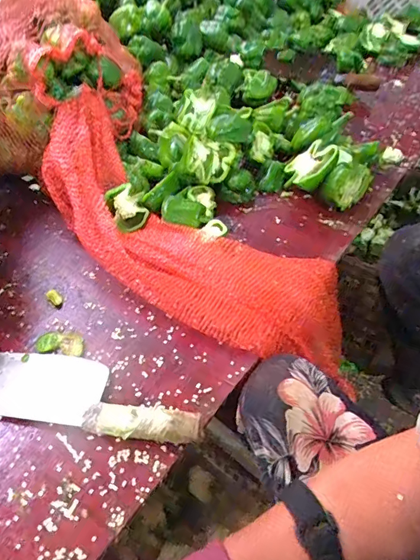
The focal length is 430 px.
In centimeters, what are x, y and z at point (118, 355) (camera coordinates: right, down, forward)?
(-11.8, 9.7, 53.6)

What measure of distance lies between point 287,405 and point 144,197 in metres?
0.427

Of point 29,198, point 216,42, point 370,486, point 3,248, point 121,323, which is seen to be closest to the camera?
point 370,486

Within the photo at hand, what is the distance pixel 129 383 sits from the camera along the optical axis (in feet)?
1.670

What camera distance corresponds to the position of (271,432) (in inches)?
15.14

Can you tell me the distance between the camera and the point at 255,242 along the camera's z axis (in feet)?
2.257

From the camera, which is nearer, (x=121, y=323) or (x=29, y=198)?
(x=121, y=323)

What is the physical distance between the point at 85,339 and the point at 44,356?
2.16 inches

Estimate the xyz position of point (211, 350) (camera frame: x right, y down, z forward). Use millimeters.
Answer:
(1, 91, 541)

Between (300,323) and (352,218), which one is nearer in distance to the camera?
(300,323)

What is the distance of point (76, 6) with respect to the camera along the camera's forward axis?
75.2 centimetres

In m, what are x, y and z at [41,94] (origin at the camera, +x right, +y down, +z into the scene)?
(-0.279, -0.305, 0.702)

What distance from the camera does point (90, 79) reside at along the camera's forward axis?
2.587ft

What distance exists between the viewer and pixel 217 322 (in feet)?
1.818

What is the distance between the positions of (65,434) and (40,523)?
0.090m

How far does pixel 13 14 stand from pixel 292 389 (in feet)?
2.442

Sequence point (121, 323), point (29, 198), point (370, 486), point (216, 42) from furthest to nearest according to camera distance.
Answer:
point (216, 42), point (29, 198), point (121, 323), point (370, 486)

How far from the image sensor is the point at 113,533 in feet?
1.285

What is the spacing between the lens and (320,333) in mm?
603

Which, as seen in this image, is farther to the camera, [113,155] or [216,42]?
[216,42]

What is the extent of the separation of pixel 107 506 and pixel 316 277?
399 mm

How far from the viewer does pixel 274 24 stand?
0.987 m

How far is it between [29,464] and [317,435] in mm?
298
